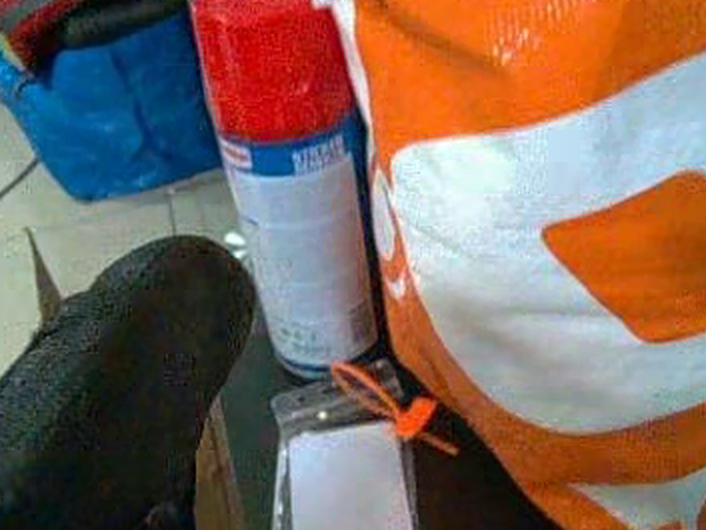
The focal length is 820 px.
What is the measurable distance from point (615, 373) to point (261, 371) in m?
0.228

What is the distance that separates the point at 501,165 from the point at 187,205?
124.3cm

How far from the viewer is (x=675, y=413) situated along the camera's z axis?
0.271 metres

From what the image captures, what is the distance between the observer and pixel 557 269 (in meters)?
0.242

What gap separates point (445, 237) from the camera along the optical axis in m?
0.259

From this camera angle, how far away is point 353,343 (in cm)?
41.2

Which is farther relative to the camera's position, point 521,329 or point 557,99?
point 521,329

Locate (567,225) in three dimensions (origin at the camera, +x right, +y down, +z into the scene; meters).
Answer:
(0.062, -0.012, 0.233)

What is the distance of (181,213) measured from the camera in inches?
55.58

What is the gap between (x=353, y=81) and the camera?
0.291 meters

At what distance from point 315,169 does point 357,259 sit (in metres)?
0.058

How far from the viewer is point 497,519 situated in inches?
14.23

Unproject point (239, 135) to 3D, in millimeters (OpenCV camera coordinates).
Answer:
(-46, -53, 332)

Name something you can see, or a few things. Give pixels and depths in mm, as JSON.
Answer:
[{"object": "red-capped spray can", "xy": [291, 179], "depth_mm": 341}, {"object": "tag", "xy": [349, 507], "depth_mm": 374}]

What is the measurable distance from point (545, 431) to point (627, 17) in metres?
0.153

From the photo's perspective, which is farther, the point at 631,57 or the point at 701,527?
the point at 701,527

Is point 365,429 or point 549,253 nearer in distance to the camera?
point 549,253

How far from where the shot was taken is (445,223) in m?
0.256
